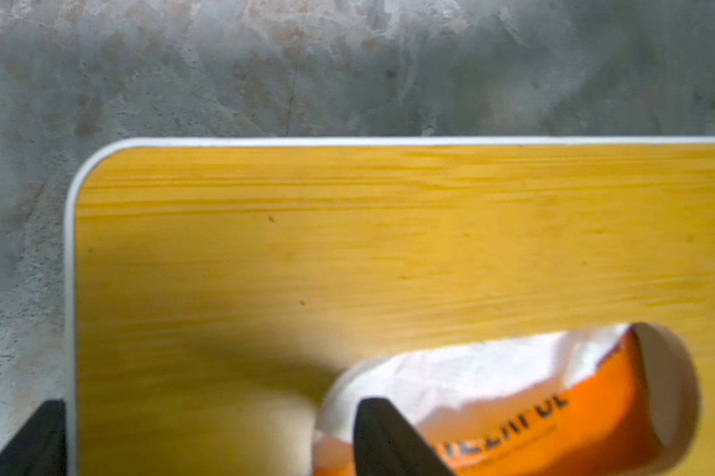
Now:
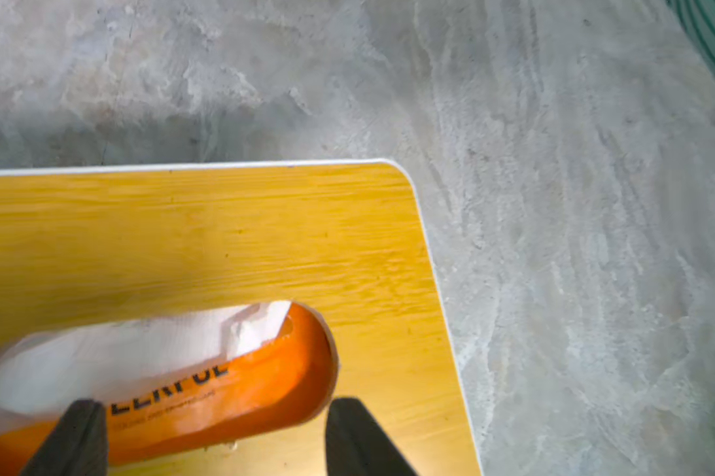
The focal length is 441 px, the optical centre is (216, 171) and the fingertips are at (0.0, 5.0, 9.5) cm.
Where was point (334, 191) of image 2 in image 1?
[700, 180]
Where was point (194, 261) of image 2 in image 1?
[550, 269]
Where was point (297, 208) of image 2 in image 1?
[659, 202]
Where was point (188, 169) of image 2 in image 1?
[537, 144]
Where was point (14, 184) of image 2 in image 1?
[346, 157]
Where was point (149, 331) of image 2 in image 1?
[484, 349]
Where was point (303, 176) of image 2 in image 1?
[665, 159]
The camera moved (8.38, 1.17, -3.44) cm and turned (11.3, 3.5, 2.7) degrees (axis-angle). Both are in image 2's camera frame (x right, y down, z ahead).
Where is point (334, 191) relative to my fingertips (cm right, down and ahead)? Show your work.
Same point in image 1: (700, 180)
Lens distortion: small
Without the rotation = (700, 180) rotated by (-11.3, -3.5, -2.7) degrees = (654, 244)
Shift in x = 654 - 334 = 320 px
Pixels from centre = 654 - 216 = 438 px
Depth = (focal length * move right - pixels from centre * move ahead) / shift = (441 * 8.38 - 438 * (-3.44)) / 320 = (3695.58 - (-1506.72)) / 320 = 5202.3 / 320 = 16.3 cm
Right of the camera = (x - centre x) * depth / focal length = (334 - 216) * 16.3 / 441 = 4.4 cm
Down from the camera = (y - centre y) * depth / focal length = (191 - 171) * 16.3 / 441 = 0.7 cm
Offset = (right, down, depth) - fingertips = (4.4, 0.7, 16.3) - (0.0, 5.0, 9.5) = (4.4, -4.3, 6.8) cm
If I closed now, would that point be between the fingertips? no
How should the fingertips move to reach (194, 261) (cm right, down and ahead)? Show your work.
Same point in image 1: (550, 269)
Lens distortion: small
Without the rotation = (550, 269) rotated by (-11.3, -3.5, -2.7) degrees = (534, 343)
Shift in x = 534 - 194 = 340 px
Pixels from centre = 534 - 216 = 318 px
Depth = (focal length * move right - pixels from centre * move ahead) / shift = (441 * 8.38 - 318 * (-3.44)) / 340 = (3695.58 - (-1093.92)) / 340 = 4789.5 / 340 = 14.1 cm
Right of the camera ≈ -0.7 cm
Down from the camera ≈ 2.7 cm
Offset = (right, down, depth) - fingertips = (-0.7, 2.7, 14.1) - (0.0, 5.0, 9.5) = (-0.7, -2.3, 4.6) cm
If I closed now, would that point be between the fingertips? no
